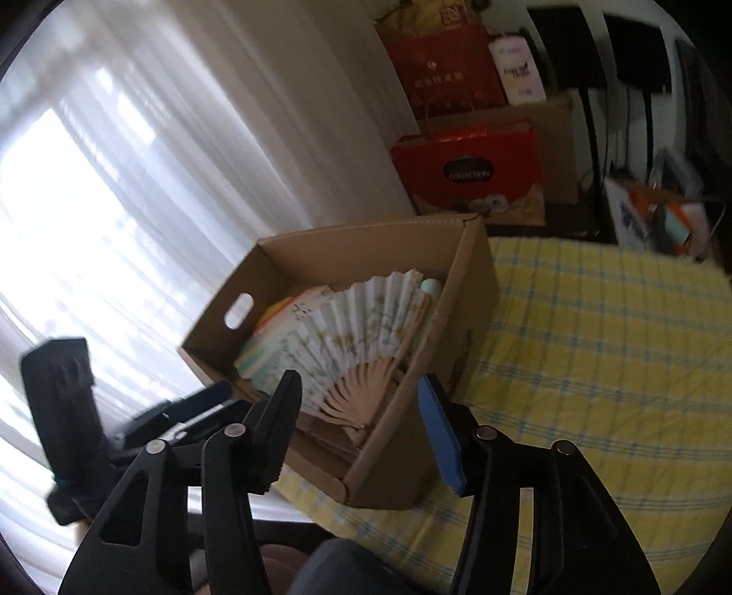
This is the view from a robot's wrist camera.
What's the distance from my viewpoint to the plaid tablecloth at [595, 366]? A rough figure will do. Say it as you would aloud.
One hundred ninety-two millimetres
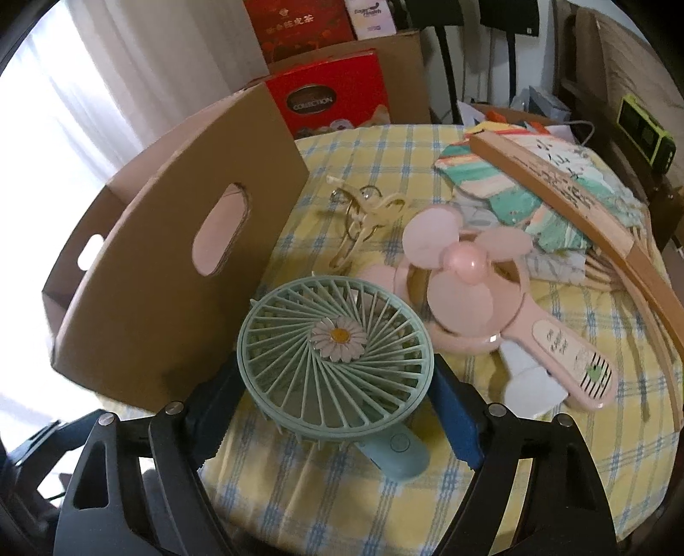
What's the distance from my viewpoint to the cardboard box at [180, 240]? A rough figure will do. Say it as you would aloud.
One hundred twenty-two millimetres
